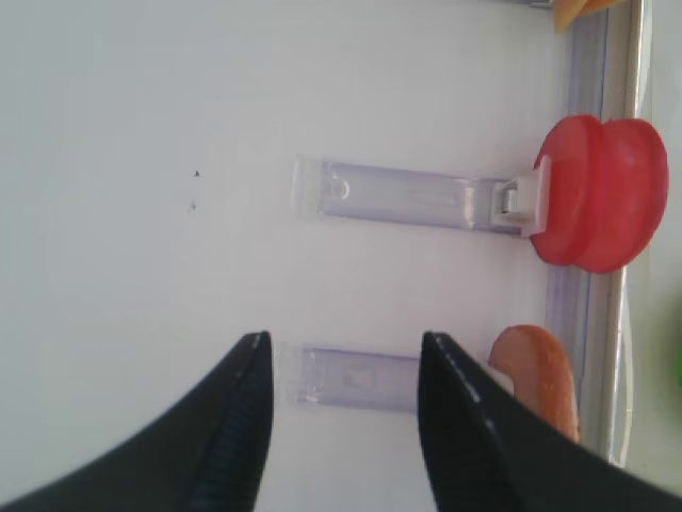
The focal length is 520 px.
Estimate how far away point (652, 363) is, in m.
0.327
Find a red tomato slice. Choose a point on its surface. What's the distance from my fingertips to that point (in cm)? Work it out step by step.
Where the fingertips would meet: pixel (346, 352), depth ≈ 12.1 cm
Red tomato slice: pixel (573, 146), depth ≈ 26.8 cm
Forward = object depth − fingertip depth = 26.8 − 12.1 = 14.7 cm
Right of the fingertips ≈ 11.7 cm
Down from the fingertips ≈ -7.2 cm
Straight-line distance = √(forward² + right² + down²) = √(14.7² + 11.7² + (-7.2)²) = 20.1 cm
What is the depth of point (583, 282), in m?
0.329
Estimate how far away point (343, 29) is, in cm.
34.0
